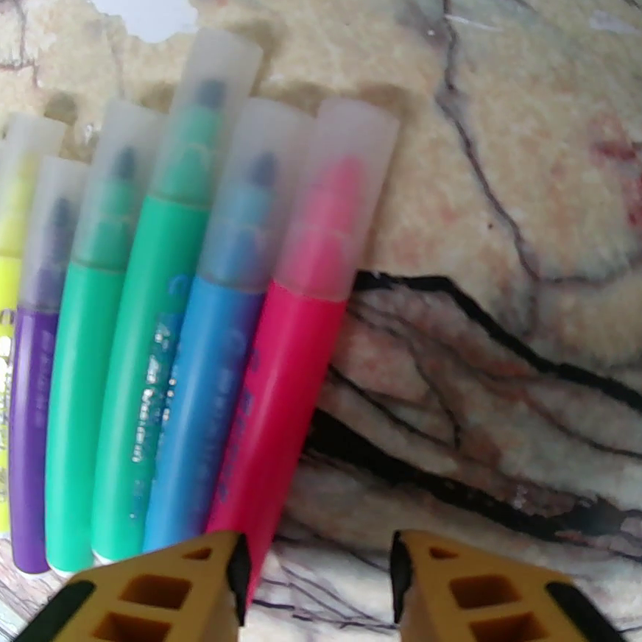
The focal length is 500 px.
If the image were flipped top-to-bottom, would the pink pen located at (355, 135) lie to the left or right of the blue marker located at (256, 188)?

Right

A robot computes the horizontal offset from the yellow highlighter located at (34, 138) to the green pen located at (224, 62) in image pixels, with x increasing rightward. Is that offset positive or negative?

Positive

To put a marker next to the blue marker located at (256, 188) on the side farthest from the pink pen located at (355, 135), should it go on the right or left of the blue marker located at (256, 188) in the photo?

Left

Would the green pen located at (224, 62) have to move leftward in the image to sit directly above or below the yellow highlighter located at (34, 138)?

Yes

